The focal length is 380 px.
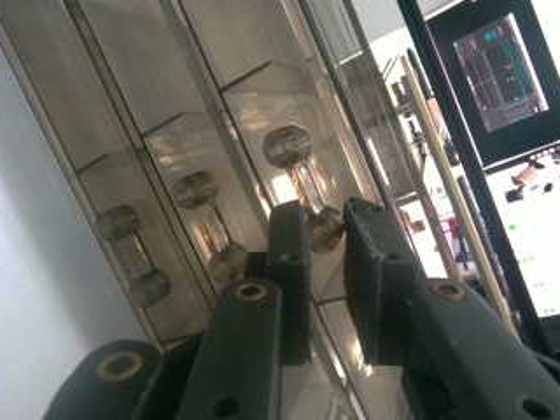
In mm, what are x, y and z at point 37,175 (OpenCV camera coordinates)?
(-84, -12, 133)

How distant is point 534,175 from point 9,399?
1.729 m

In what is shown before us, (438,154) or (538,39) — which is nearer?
(438,154)

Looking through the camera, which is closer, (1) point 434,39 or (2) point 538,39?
(2) point 538,39

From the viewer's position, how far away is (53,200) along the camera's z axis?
0.443ft

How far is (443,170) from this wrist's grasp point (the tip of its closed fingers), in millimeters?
1234

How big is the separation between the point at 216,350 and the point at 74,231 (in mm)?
103

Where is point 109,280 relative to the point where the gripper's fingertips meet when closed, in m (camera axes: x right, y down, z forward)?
(-0.075, 0.020, 0.030)

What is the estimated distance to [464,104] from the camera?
5.044 ft

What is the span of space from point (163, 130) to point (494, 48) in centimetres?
171.6

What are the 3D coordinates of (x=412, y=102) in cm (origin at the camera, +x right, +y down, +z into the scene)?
(43.7, -35.6, 124.1)

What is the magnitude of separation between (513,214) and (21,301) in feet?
5.639

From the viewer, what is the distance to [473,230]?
1.184m

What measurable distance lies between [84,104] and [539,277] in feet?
5.807

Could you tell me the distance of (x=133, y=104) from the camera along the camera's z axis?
11.0 centimetres

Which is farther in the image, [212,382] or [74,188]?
[74,188]

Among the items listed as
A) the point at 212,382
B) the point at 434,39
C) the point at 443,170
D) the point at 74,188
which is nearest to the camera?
the point at 212,382

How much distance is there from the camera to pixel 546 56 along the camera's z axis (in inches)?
54.18

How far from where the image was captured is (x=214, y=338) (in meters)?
0.062

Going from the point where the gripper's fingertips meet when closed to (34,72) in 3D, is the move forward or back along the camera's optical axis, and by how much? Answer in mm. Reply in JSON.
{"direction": "forward", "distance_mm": 24}

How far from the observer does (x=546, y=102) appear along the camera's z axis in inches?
54.96

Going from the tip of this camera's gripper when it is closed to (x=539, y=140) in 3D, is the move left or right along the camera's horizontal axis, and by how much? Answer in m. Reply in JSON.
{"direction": "right", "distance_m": 0.990}

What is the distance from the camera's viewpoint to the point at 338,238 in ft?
0.337

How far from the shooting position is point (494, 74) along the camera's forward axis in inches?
57.78

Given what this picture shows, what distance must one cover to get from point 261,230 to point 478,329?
0.062 meters

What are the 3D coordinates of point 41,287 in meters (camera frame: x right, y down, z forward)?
(-0.076, 0.025, 0.123)

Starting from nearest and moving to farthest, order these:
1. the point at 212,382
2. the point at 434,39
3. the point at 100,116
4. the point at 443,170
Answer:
1. the point at 212,382
2. the point at 100,116
3. the point at 443,170
4. the point at 434,39
